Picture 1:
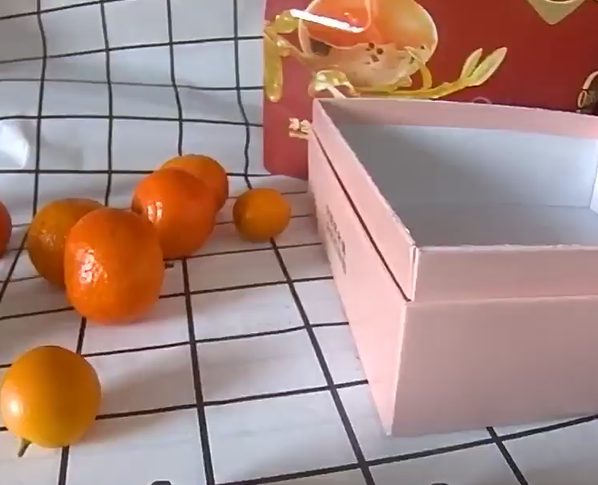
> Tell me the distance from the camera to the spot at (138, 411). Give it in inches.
Approximately 7.7 inches.
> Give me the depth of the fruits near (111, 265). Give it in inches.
Approximately 8.7 inches.
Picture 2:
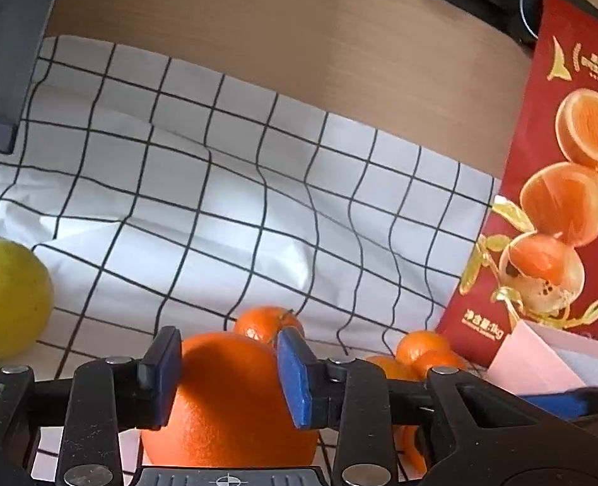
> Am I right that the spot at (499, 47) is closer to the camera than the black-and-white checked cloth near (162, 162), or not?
no
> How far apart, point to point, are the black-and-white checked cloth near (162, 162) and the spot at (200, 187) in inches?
roughly 1.2 inches
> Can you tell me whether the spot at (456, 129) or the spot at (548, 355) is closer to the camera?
The spot at (548, 355) is closer.
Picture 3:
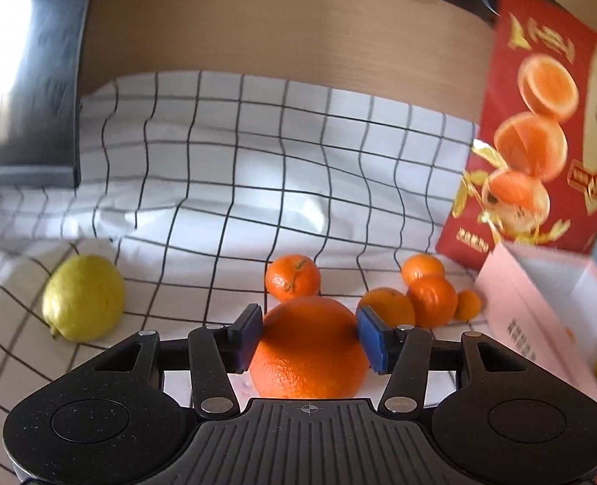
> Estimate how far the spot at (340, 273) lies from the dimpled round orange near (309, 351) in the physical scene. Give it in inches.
Estimated: 6.6 inches.
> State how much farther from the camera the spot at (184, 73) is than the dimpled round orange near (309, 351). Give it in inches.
It's 5.6 inches farther away.
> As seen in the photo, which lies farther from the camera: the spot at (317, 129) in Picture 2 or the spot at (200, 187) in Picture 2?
Looks like the spot at (317, 129) in Picture 2.
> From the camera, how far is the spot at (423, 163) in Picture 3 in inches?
The camera is 13.6 inches from the spot at (423, 163) in Picture 3.
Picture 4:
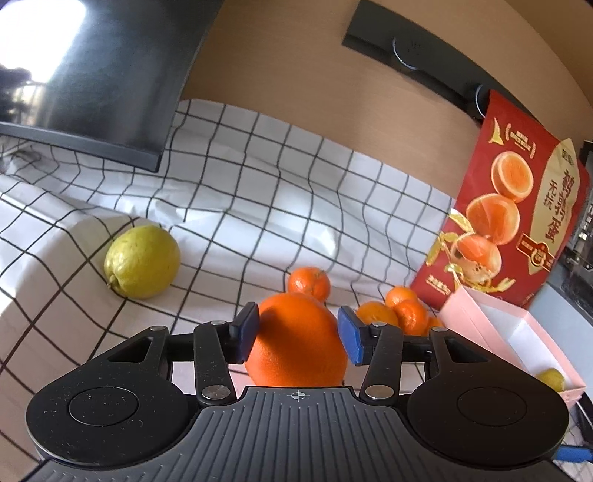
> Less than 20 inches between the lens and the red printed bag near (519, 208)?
yes
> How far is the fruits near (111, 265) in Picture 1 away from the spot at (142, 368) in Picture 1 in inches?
I'd say 1.6 inches.
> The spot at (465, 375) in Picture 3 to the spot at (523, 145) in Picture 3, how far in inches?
Estimated: 11.5 inches.
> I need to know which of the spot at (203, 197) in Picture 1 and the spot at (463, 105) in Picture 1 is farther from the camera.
Farther: the spot at (463, 105) in Picture 1
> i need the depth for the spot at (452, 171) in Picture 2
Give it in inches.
Depth: 16.9 inches.
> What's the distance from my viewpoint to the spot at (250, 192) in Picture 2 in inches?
The depth is 13.5 inches.
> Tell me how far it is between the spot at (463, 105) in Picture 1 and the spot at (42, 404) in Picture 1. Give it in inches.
10.9 inches or so.
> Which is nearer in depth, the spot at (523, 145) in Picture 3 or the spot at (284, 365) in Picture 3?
Should be the spot at (284, 365) in Picture 3.
